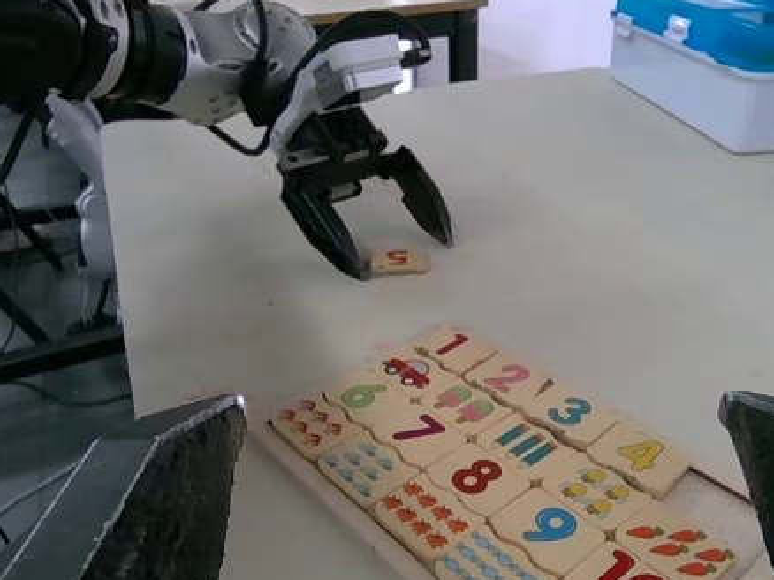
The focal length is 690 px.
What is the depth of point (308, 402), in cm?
32.2
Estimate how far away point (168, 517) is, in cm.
7.4
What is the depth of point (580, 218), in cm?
48.0
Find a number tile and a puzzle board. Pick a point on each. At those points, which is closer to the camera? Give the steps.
Number tile: pixel (651, 464), depth ≈ 27.6 cm
Puzzle board: pixel (564, 536), depth ≈ 24.9 cm
Comparison: 24.9 < 27.6
Closer: puzzle board
